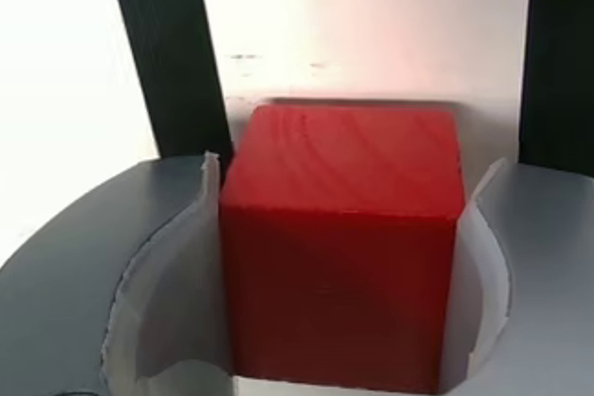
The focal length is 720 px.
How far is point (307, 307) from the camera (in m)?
0.120
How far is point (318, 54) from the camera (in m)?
0.147
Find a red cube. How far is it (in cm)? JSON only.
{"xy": [341, 197], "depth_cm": 11.4}
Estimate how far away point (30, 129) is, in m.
0.172
